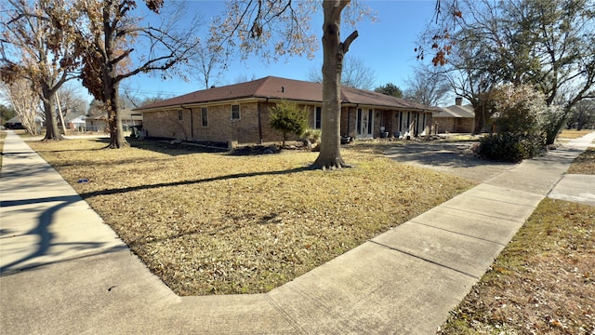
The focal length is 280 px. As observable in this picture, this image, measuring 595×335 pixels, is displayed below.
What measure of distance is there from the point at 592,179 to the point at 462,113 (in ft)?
122

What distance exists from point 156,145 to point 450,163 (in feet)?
60.1

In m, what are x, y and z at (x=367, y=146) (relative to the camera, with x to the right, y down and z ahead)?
(4.27, -1.27, 16.98)

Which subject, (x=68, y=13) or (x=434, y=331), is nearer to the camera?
(x=434, y=331)

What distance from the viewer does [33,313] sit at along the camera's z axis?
251cm

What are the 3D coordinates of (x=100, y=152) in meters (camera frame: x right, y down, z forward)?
(-11.03, -0.86, 15.65)

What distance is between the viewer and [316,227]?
4508 millimetres

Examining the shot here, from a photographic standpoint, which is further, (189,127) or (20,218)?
(189,127)

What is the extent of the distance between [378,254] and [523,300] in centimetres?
147

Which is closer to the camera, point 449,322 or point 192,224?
point 449,322

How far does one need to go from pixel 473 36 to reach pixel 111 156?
2211 cm

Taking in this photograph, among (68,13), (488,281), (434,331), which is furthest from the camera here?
(68,13)

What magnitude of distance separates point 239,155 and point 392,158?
277 inches

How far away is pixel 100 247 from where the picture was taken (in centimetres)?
386

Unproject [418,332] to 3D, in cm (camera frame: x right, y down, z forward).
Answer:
(99, 134, 227)

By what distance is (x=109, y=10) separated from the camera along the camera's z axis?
45.8ft

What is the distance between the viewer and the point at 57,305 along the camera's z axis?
261cm

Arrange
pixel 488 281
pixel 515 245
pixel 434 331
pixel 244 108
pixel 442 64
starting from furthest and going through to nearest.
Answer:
pixel 244 108 > pixel 442 64 > pixel 515 245 > pixel 488 281 > pixel 434 331

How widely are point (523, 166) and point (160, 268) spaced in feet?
41.2

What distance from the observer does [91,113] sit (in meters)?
66.8

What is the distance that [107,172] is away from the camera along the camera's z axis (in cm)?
940

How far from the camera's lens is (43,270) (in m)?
3.23

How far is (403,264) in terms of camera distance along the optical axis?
132 inches
